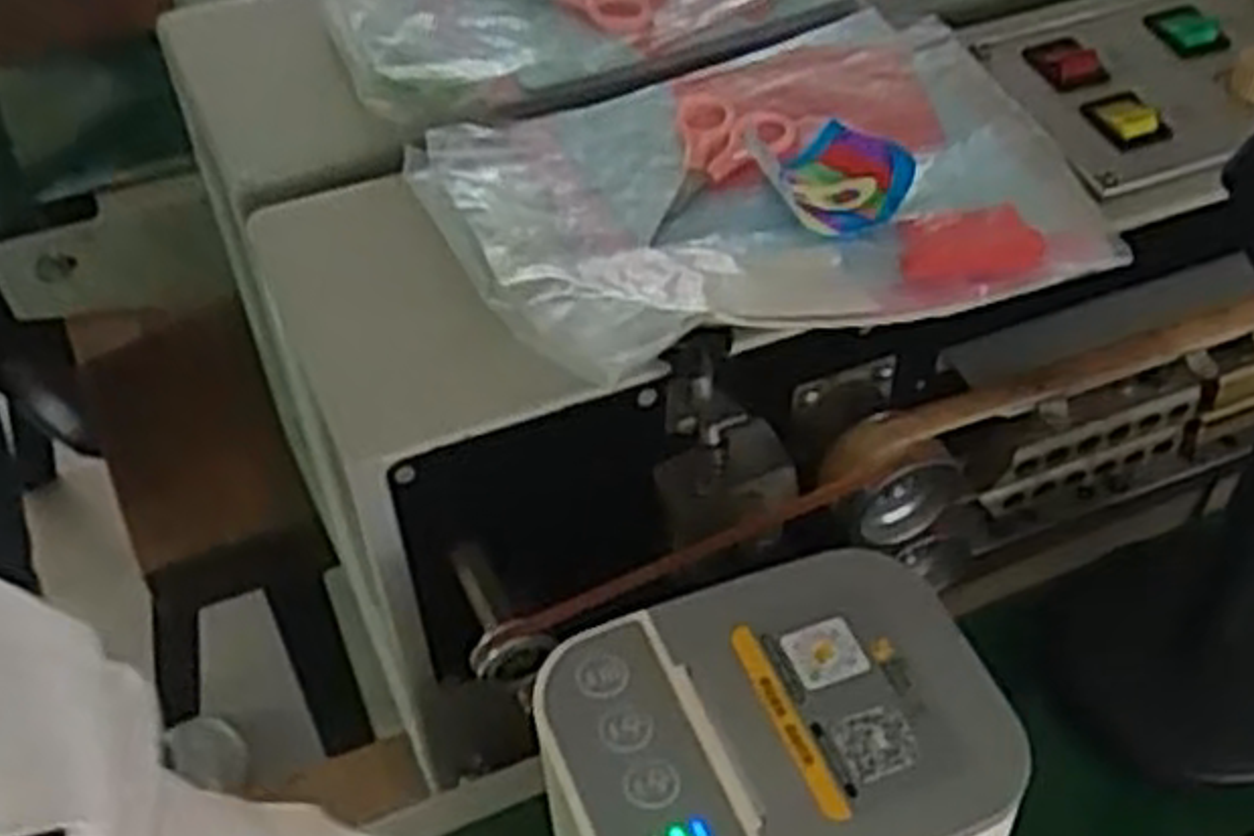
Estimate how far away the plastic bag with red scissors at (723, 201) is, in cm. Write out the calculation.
Edge pixels: (475, 288), (1038, 128)
Real span parallel to the image plane ≈ 21.6 cm
Span in the image = sqrt((1038 - 475)^2 + (288 - 128)^2) = 585 px
Focal length ≈ 1430 px
Distance from the camera = focal length * real span / span in the image = 1430 * 21.6 / 585 = 52.8 cm
